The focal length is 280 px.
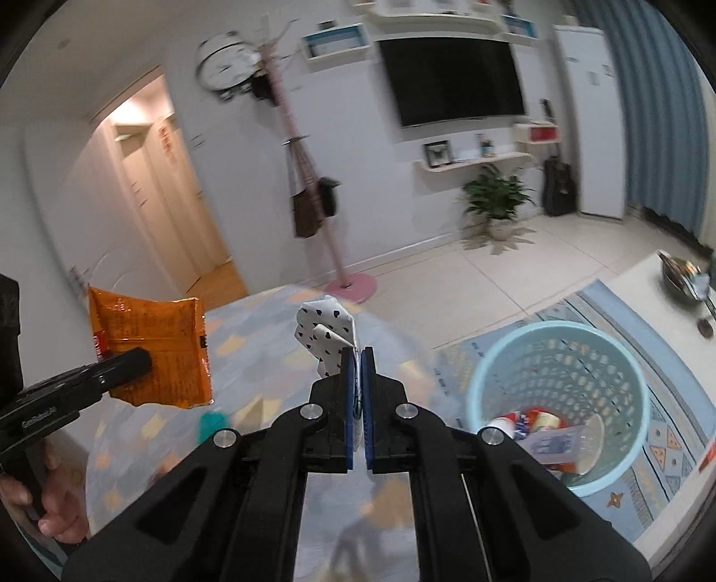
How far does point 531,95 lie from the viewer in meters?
1.445

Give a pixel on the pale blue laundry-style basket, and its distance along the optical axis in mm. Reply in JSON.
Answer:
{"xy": [560, 394], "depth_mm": 374}

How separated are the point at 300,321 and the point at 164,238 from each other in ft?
10.417

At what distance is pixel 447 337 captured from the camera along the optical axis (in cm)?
124.8

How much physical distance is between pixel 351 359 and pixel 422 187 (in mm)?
1844

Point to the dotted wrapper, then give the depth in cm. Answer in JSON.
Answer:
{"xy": [329, 331], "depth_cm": 12.7}

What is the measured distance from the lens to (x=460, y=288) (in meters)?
1.509

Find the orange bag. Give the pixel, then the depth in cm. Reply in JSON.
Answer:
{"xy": [152, 345], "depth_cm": 14.3}

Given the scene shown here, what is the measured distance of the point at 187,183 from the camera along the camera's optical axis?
8.706ft

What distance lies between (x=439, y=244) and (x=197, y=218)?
108.58 inches

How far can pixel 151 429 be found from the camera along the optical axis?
27.5 cm

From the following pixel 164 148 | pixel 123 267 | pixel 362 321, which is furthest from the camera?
pixel 164 148

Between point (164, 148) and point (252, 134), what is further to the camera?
point (164, 148)

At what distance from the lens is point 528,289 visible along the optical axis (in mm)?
1331

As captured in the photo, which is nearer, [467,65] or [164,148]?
[467,65]

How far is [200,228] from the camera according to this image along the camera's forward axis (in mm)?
2922

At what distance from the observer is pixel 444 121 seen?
1480mm

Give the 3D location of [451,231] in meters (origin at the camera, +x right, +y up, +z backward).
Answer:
(0.697, 0.445, -1.944)

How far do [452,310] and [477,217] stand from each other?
940mm

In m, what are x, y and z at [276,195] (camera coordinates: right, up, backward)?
(-0.514, 0.606, -1.627)
